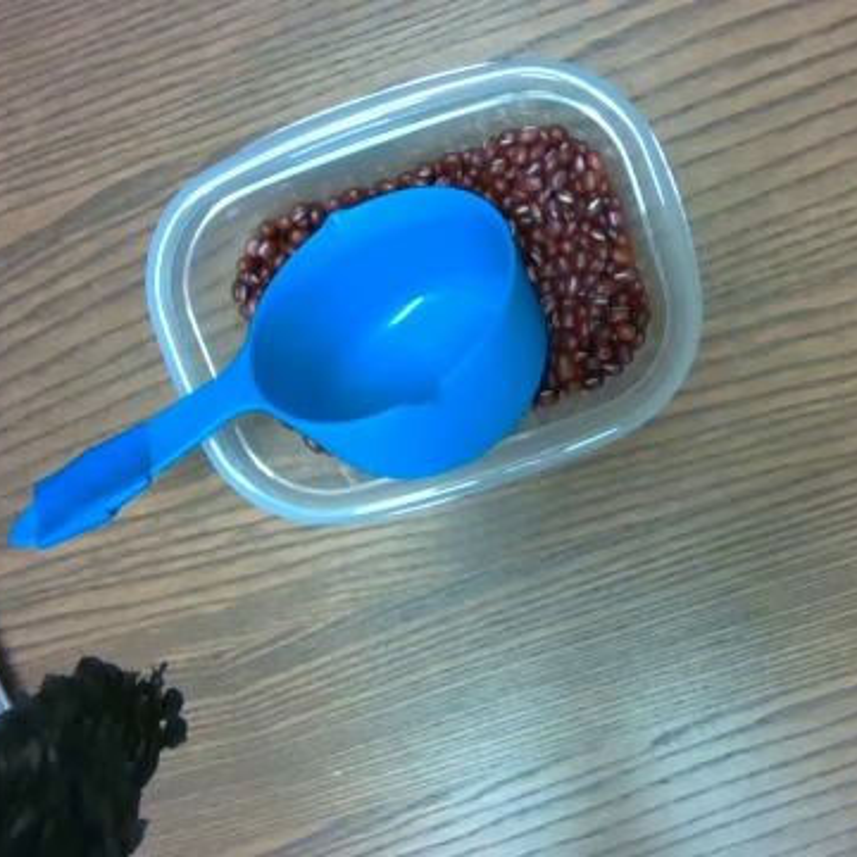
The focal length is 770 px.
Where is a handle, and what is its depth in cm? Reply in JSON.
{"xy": [82, 491], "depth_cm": 22.4}
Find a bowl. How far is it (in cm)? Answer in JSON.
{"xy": [341, 151], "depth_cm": 22.8}
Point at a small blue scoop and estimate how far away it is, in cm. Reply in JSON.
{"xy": [389, 360], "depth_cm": 26.7}
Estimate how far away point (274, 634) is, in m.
0.327
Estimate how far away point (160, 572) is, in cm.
32.3
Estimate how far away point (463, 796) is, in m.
0.339
